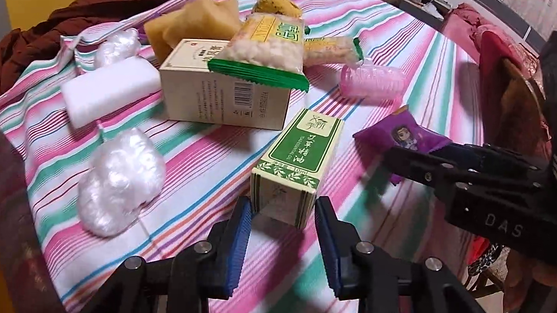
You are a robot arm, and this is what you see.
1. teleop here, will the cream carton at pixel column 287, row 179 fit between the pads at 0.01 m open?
nope
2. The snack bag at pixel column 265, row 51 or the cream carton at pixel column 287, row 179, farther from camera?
snack bag
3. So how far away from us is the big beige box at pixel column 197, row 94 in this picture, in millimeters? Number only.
161
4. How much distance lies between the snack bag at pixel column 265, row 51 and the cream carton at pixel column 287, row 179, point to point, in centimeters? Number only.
7.8
